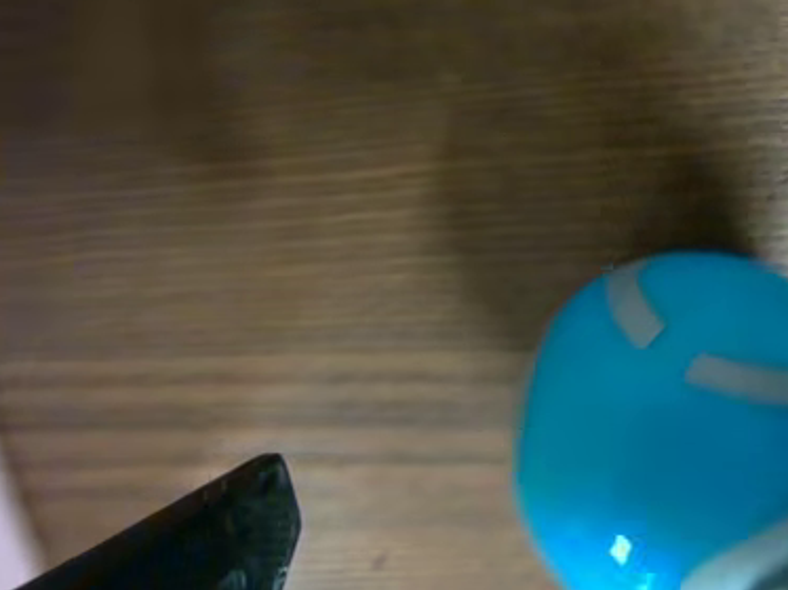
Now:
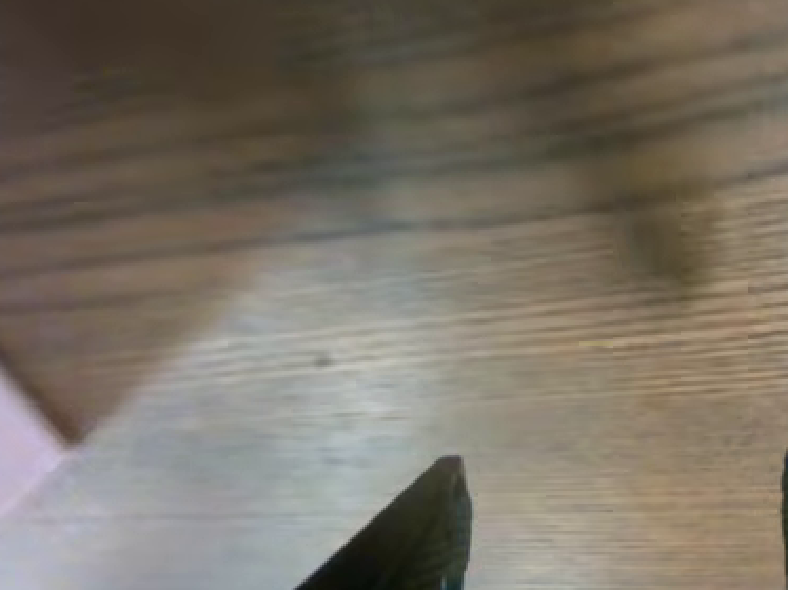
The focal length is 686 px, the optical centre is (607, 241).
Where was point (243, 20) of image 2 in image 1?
[409, 300]
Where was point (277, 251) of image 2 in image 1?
[367, 468]
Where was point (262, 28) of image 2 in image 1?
[421, 308]
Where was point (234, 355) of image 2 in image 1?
hidden
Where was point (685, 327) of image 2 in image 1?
hidden
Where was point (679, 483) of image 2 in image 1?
out of view
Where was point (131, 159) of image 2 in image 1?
[265, 383]
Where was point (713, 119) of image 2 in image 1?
hidden
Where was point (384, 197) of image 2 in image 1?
[478, 436]
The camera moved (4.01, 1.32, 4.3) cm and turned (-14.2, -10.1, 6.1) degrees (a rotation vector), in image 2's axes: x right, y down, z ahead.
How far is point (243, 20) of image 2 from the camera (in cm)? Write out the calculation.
Same point in image 1: (409, 300)
Lens distortion: small
Without the rotation = (409, 300) rotated by (14.2, 10.1, -6.1) degrees = (533, 144)
Parallax in x = 533 - 243 = 290 px
Pixels from centre = 533 - 607 = -74 px
Depth = (focal length * move right - pixels from centre * move ahead) / parallax = (686 * 4.01 - (-74) * 4.3) / 290 = (2750.86 - (-318.2)) / 290 = 3069.06 / 290 = 10.6 cm
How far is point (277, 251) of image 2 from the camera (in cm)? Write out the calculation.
Same point in image 1: (367, 468)
Lens distortion: small
Without the rotation = (367, 468) rotated by (14.2, 10.1, -6.1) degrees = (519, 300)
Parallax in x = 519 - 277 = 242 px
Pixels from centre = 519 - 607 = -88 px
Depth = (focal length * move right - pixels from centre * move ahead) / parallax = (686 * 4.01 - (-88) * 4.3) / 242 = (2750.86 - (-378.4)) / 242 = 3129.26 / 242 = 12.9 cm
